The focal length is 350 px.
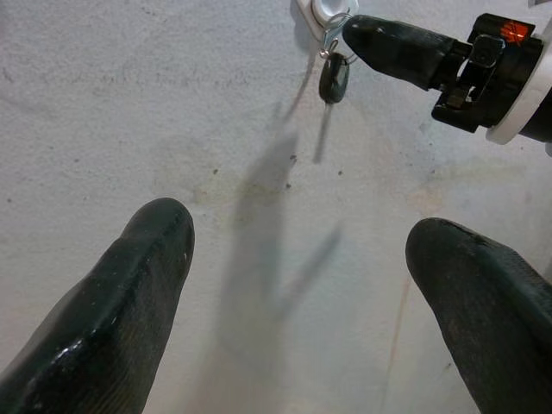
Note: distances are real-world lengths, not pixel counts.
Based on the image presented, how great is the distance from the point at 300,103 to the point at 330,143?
4.7cm

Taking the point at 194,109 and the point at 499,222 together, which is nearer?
the point at 194,109

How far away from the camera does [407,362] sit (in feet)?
1.658

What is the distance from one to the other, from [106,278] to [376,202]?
0.318 metres

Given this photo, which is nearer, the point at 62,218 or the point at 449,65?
the point at 449,65

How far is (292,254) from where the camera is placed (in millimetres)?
340

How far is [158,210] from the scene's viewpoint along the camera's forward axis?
0.298ft

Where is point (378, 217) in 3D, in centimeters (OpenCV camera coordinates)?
(10.0, 0.9, 36.3)

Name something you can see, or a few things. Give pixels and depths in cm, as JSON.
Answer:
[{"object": "dark key", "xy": [333, 79], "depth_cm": 25.9}]

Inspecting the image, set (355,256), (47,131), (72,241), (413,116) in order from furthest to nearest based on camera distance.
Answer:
(355,256), (413,116), (72,241), (47,131)

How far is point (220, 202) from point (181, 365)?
175 mm

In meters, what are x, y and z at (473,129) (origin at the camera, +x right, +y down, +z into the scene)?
(0.114, -0.047, 0.207)

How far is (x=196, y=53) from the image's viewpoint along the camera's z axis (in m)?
0.231

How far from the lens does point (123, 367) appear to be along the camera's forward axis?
0.197 ft

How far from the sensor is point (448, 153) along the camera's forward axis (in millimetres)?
365

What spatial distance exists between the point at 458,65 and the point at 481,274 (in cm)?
16.2

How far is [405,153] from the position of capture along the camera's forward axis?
1.119 feet

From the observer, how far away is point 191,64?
0.233 m
